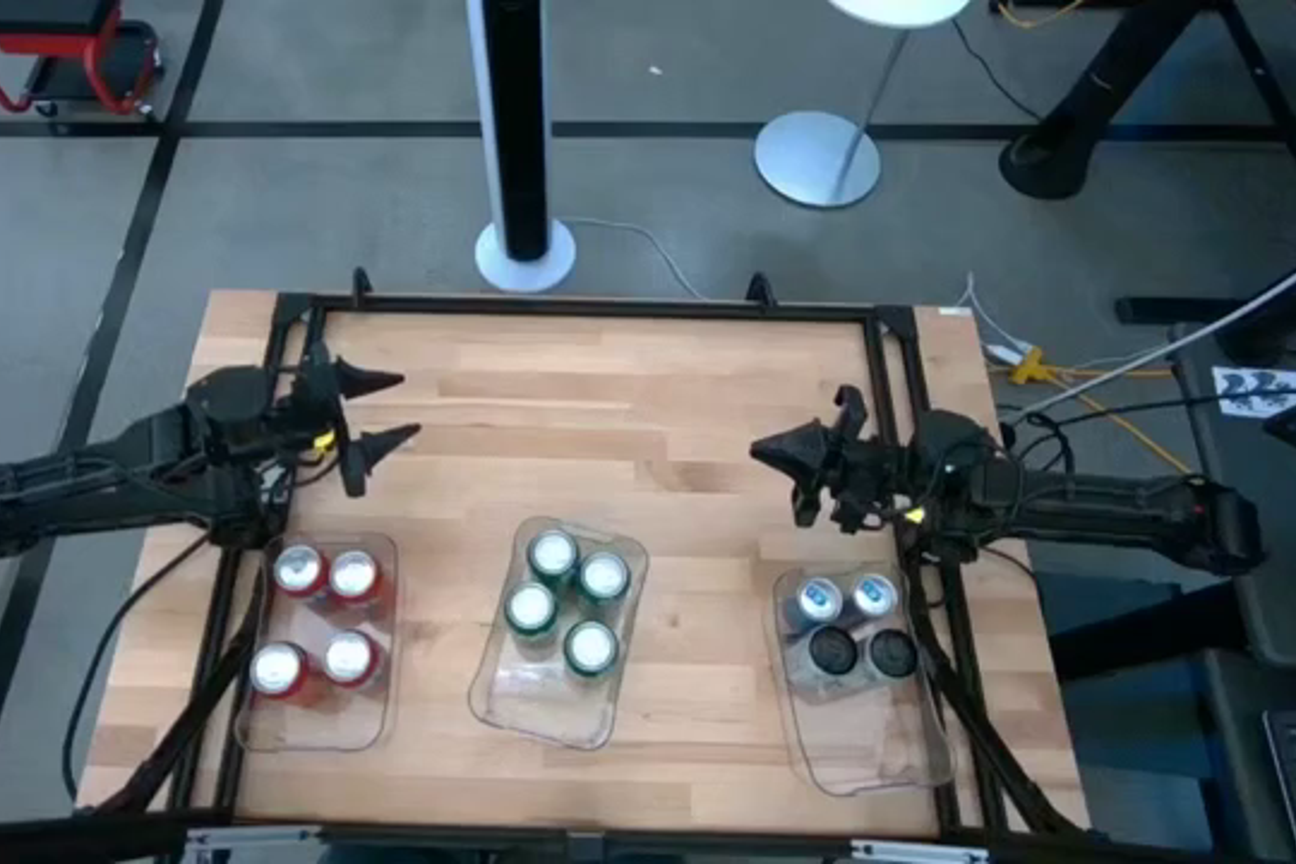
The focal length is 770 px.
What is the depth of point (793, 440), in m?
0.850
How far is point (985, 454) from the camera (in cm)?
77.1
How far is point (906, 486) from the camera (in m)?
0.839
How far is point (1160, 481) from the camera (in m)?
0.777
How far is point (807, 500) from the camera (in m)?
0.898
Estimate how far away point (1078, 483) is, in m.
0.804
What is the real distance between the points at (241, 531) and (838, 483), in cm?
71.2
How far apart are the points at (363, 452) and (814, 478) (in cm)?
50.2
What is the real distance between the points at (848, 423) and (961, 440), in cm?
11.1
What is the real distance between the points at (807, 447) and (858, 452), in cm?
5.5
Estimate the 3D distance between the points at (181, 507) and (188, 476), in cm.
14.1
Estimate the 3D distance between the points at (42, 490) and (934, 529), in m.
0.986
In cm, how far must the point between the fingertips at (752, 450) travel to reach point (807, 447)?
6.0
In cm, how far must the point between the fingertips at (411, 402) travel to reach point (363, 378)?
6.0
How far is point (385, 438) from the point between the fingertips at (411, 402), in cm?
6.4
